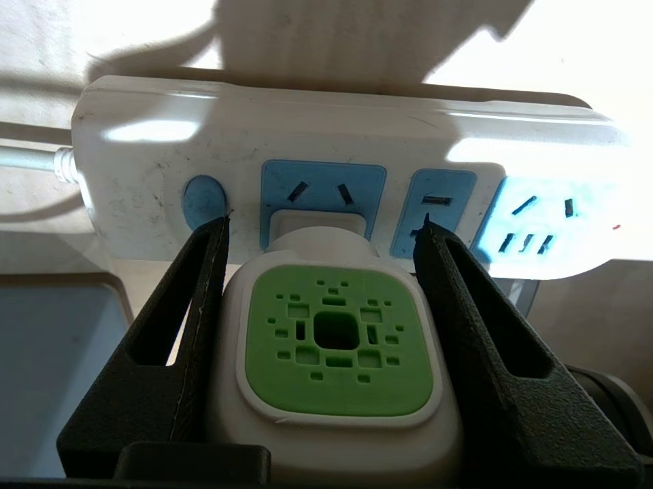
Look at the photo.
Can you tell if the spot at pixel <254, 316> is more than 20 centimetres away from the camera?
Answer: Nope
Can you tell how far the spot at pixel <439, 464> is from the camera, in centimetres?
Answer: 6.9 centimetres
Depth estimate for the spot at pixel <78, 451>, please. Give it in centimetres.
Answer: 5.6 centimetres
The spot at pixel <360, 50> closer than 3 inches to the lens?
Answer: Nope
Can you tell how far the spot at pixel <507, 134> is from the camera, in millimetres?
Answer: 120 millimetres
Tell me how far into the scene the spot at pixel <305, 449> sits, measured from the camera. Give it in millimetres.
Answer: 66 millimetres
